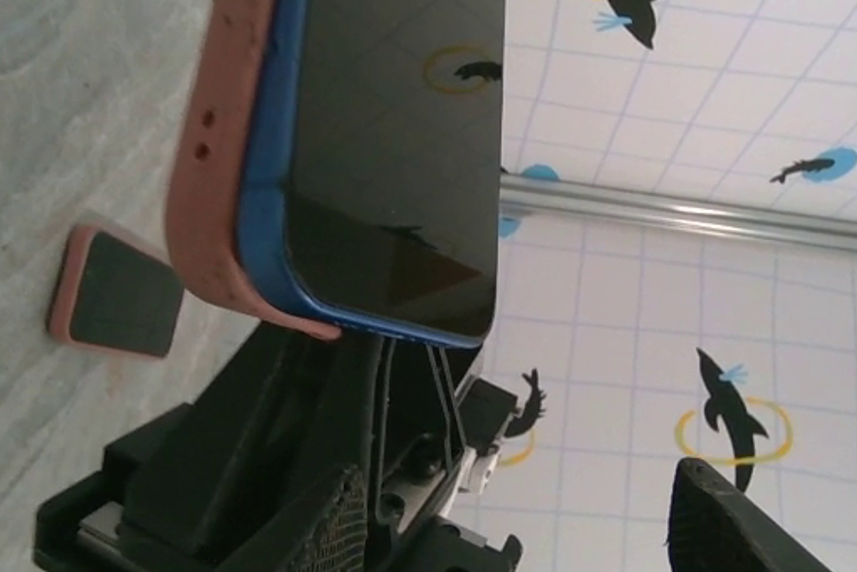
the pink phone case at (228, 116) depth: 9 cm.
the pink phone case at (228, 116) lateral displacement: Left by 4 cm.
